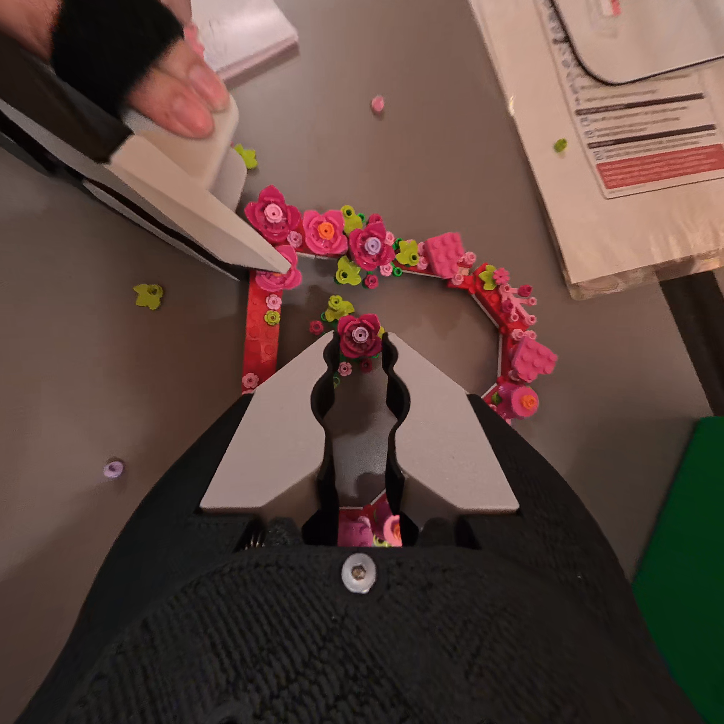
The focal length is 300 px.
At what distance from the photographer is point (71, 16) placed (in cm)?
8.9

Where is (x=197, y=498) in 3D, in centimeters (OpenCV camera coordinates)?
(-3.6, 2.9, 6.6)

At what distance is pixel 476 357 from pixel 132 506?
0.21 m

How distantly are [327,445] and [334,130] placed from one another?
203 mm

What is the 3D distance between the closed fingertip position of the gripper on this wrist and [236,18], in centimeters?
21.6

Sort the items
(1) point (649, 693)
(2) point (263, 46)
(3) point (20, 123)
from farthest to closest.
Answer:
(2) point (263, 46), (3) point (20, 123), (1) point (649, 693)

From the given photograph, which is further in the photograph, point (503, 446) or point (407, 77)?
point (407, 77)

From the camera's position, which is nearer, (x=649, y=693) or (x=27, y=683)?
(x=649, y=693)

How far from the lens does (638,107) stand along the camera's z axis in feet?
0.74

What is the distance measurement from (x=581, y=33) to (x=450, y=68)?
106 mm

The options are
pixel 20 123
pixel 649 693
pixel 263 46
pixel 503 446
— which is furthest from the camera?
pixel 263 46

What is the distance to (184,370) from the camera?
6.58 inches

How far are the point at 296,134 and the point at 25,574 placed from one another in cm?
27.7

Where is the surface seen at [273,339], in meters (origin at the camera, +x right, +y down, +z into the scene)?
(-0.045, -0.011, 0.154)

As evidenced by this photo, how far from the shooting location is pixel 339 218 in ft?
0.47

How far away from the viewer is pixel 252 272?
0.15 m

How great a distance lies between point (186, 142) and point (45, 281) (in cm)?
11.9

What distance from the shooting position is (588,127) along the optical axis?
21.8 cm

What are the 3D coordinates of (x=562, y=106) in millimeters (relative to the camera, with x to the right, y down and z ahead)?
(142, -182, 216)

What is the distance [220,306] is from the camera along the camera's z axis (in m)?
0.17

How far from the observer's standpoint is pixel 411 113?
0.20 m

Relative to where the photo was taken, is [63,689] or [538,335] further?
[538,335]

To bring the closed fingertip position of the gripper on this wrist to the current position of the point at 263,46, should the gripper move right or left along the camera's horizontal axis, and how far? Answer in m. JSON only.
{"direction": "left", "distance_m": 0.061}

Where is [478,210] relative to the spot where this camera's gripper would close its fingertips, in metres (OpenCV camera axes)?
(0.078, -0.087, 0.048)

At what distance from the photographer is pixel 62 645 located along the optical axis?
0.482 ft

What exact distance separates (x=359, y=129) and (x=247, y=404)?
0.20 m

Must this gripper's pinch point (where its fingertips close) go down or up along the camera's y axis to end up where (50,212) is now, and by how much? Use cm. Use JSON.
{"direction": "up", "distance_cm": 6.7}
